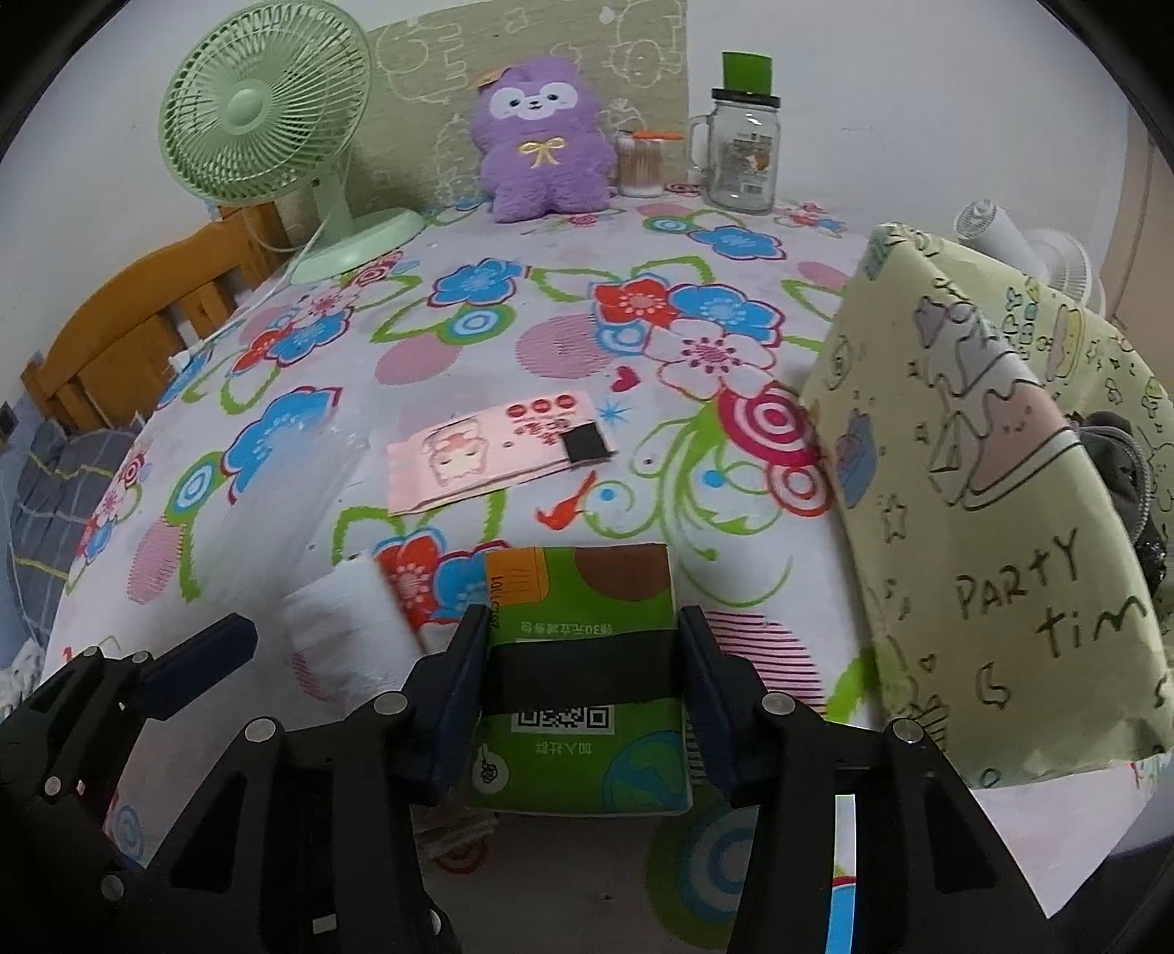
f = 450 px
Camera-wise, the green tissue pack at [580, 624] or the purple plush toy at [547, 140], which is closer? Going with the green tissue pack.
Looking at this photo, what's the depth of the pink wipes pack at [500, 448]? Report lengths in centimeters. That's 17.5 cm.
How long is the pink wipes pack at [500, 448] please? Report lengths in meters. My estimate is 0.091 m.
